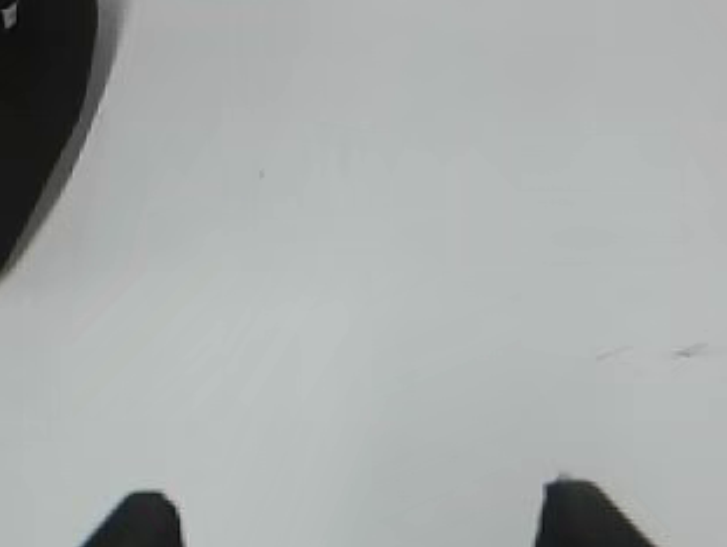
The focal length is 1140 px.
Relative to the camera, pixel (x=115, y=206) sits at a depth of seventeen inches.
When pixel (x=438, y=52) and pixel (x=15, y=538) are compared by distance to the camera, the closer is pixel (x=15, y=538).
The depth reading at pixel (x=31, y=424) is fifteen inches.
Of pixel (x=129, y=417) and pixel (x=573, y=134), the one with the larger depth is pixel (x=573, y=134).
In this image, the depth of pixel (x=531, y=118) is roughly eighteen inches.
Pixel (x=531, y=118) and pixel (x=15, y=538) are ten inches apart.
